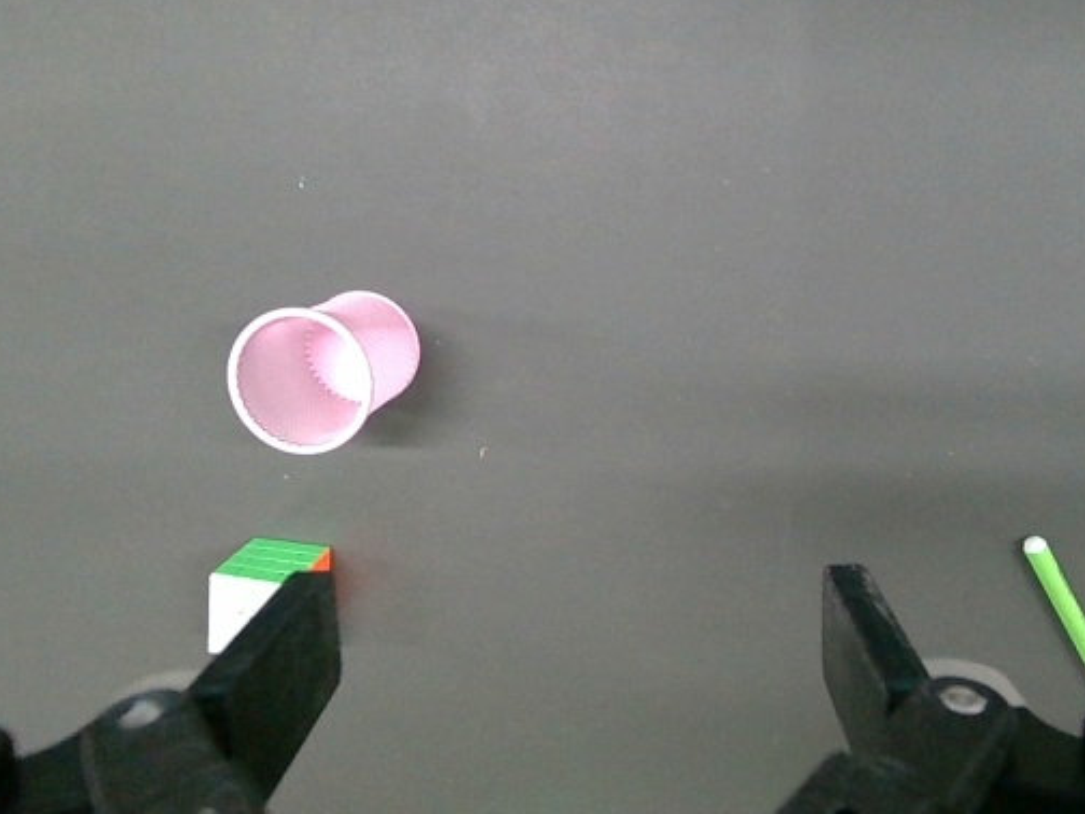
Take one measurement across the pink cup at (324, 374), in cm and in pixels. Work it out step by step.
True span ≈ 12.3 cm
Edges: (231, 398), (419, 351)
Span in the image = √((419 − 231)² + (398 − 351)²) = 194 px
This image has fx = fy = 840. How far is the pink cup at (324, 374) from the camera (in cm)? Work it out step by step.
Depth = focal length × true span ÷ span in the image = 840 × 12.3 ÷ 194 = 53.3 cm
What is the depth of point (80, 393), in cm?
61.5
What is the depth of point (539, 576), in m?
0.607
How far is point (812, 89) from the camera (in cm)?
53.7
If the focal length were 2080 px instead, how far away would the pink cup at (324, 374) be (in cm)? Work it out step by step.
Depth = focal length × true span ÷ span in the image = 2080 × 12.3 ÷ 194 = 131.9 cm
